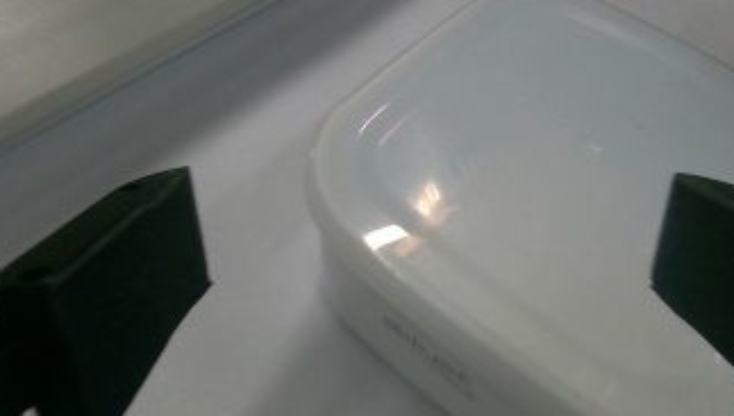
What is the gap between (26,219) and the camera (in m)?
0.17

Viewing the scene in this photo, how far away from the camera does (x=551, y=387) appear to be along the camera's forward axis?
0.15 meters

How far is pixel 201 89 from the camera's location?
0.693 feet

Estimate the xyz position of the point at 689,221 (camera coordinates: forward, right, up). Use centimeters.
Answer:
(8.3, 5.7, -0.2)

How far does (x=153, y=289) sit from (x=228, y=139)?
0.13m

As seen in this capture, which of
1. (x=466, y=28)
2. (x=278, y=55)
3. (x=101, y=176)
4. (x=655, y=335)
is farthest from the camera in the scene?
(x=466, y=28)

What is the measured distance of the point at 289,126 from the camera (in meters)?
0.20

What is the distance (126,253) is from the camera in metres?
0.07

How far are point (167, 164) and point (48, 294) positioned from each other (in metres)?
0.14

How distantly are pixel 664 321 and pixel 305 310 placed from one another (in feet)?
0.40

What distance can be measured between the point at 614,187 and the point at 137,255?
18.1 cm

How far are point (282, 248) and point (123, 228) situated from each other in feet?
0.33

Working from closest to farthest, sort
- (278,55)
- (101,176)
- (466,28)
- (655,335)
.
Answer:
1. (655,335)
2. (101,176)
3. (278,55)
4. (466,28)

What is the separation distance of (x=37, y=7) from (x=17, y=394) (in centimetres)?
20.5

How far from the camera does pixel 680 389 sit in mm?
148

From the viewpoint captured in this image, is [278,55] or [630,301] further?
[278,55]

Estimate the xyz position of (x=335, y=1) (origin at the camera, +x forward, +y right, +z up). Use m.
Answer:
(0.251, -0.016, 0.106)

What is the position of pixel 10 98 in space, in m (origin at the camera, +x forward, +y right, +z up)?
(0.181, -0.127, 0.039)

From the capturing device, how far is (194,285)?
9.2 cm

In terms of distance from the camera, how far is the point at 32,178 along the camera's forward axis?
7.14 inches

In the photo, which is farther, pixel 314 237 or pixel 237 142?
pixel 237 142

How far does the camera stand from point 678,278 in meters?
0.09
